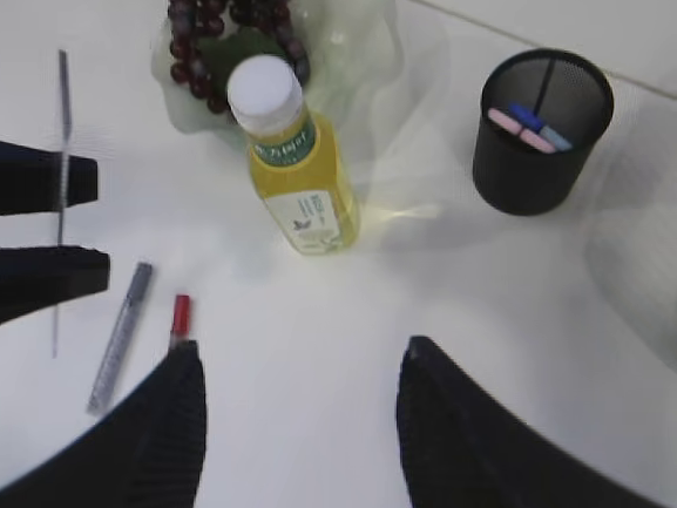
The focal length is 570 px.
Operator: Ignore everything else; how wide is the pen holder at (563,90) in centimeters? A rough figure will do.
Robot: 8 cm
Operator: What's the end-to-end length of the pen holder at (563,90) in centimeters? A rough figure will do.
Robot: 12 cm
